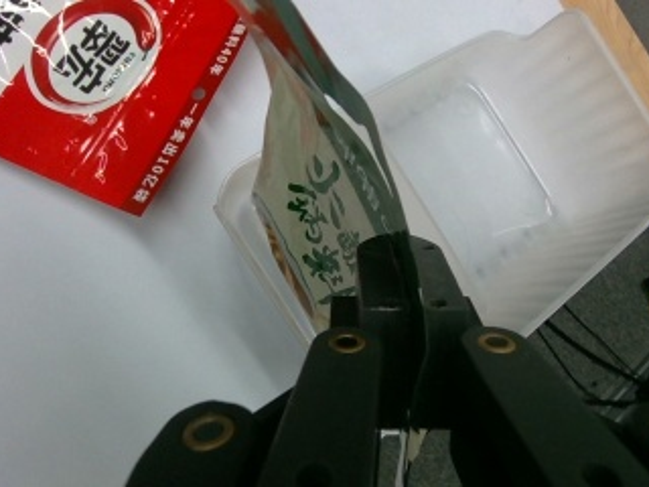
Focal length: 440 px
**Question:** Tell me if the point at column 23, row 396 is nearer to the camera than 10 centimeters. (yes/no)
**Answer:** No

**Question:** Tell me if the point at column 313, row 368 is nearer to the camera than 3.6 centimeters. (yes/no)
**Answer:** No

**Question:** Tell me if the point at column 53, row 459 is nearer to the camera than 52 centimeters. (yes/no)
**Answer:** Yes

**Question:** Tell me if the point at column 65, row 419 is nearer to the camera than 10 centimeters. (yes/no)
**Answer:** No

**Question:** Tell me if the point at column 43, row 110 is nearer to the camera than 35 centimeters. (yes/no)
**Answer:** Yes

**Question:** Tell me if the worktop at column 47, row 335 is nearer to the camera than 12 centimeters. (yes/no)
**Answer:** No

